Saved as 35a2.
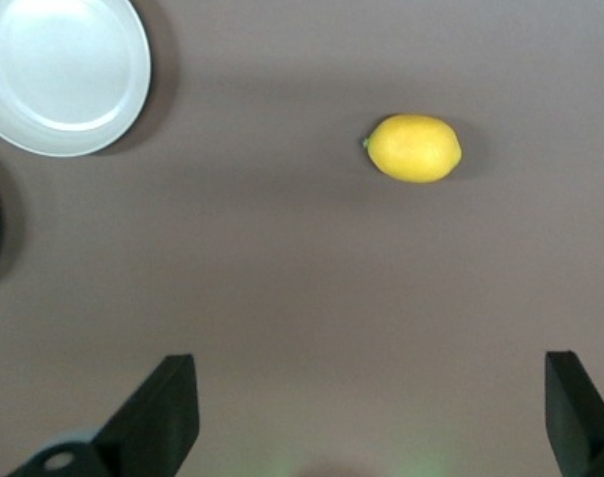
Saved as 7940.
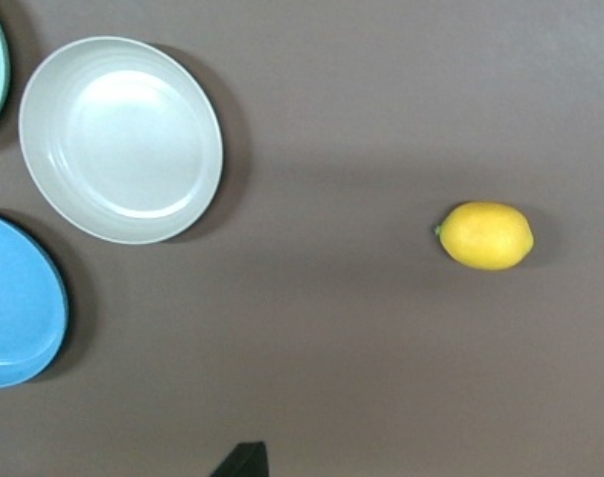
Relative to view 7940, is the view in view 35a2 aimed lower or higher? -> lower
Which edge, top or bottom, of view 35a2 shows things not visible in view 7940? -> bottom
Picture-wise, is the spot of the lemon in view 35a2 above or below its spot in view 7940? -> above
